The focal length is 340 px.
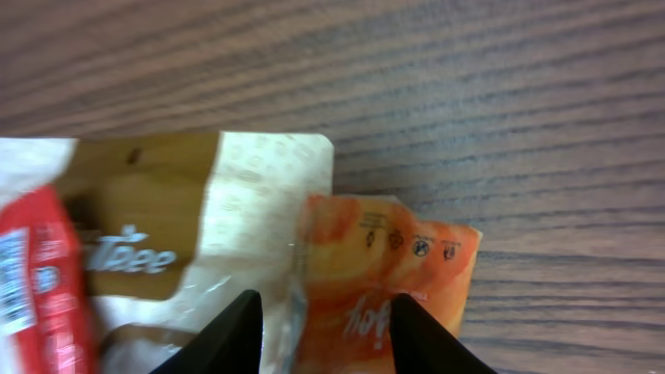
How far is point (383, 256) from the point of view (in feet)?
0.308

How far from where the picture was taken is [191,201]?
0.121m

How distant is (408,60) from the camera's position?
126mm

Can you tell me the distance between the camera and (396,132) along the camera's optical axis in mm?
126

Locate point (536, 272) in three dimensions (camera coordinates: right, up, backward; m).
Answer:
(0.072, -0.031, -0.117)

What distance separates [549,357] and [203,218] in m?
0.130

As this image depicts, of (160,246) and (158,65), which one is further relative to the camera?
(158,65)

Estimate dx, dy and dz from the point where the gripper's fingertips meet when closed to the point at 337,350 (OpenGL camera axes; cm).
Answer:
(0.2, -1.2, 0.0)

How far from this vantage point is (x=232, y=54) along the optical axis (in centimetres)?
13.7

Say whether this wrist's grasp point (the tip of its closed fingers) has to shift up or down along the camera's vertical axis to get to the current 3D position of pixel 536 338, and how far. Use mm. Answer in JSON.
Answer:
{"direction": "down", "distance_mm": 18}

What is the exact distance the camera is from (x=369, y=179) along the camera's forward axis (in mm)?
127

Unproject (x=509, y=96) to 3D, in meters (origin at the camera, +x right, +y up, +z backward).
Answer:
(0.065, 0.032, -0.121)

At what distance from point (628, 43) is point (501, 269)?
0.090m

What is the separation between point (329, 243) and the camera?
9.6 cm

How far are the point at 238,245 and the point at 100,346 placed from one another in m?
0.054

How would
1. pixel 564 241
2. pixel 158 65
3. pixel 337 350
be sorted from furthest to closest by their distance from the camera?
pixel 158 65
pixel 564 241
pixel 337 350

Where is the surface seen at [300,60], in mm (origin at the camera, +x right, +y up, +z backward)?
(-11, 49, -133)

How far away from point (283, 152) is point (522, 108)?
0.290 feet

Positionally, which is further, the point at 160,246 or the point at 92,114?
the point at 92,114

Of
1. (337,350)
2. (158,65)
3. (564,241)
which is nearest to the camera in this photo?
(337,350)

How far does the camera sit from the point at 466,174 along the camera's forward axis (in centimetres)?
12.2

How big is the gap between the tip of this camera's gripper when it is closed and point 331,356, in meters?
0.014

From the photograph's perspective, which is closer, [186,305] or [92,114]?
[186,305]

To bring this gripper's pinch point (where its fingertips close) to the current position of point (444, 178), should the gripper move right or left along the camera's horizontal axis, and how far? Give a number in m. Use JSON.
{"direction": "right", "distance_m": 0.042}

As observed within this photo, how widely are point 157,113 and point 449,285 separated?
0.129 meters

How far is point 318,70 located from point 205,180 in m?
0.060

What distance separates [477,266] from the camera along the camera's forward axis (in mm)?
120
